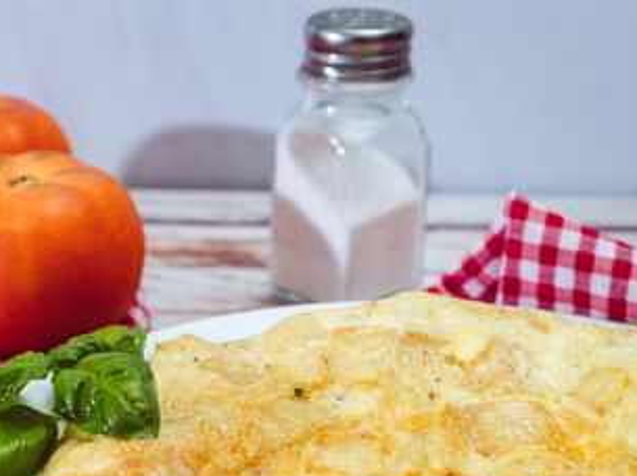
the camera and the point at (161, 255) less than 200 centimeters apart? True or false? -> true
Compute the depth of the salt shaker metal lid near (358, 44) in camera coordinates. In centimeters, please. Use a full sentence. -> The salt shaker metal lid near (358, 44) lies at roughly 73.4 centimeters from the camera.
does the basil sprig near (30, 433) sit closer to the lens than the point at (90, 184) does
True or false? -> true
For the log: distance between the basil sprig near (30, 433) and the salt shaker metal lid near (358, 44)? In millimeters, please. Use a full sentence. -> distance from the basil sprig near (30, 433) to the salt shaker metal lid near (358, 44) is roughly 233 millimeters
